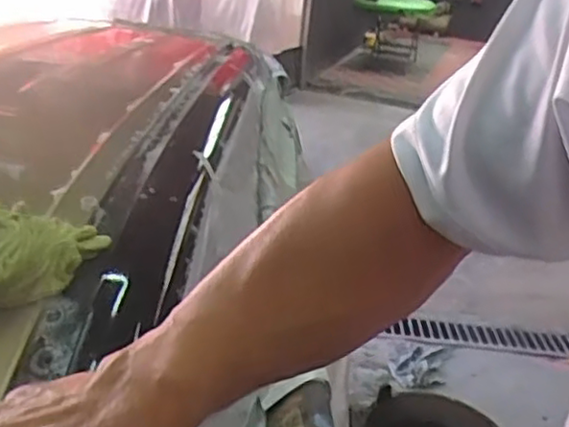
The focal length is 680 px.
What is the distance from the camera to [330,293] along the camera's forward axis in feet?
1.139

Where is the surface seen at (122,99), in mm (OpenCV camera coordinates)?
(-263, -185, 1104)

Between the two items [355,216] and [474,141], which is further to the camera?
[355,216]

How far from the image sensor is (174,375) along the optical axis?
1.111 ft

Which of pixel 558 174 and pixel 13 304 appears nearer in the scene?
pixel 558 174

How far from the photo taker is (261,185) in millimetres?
1090

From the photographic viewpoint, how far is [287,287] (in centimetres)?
34.8

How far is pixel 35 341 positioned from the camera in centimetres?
51.1

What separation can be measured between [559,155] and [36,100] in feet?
2.991

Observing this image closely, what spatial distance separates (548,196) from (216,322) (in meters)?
0.171

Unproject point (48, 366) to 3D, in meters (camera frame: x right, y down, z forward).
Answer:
(-0.175, 0.113, 0.502)

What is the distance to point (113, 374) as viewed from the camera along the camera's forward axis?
0.352 metres

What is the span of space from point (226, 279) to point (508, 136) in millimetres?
156

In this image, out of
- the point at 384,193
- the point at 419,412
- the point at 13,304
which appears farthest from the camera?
the point at 419,412

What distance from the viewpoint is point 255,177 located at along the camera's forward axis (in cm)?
109.2

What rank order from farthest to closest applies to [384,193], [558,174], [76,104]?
[76,104], [384,193], [558,174]

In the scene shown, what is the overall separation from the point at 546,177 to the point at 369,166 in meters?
0.090

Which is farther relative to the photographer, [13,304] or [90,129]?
[90,129]

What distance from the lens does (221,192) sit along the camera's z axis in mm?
861

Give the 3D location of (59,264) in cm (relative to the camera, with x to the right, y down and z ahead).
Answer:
(-18.8, 4.3, 56.6)

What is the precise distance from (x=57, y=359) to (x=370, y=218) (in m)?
0.289

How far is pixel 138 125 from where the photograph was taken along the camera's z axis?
36.62 inches

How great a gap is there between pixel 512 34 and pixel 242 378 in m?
0.211
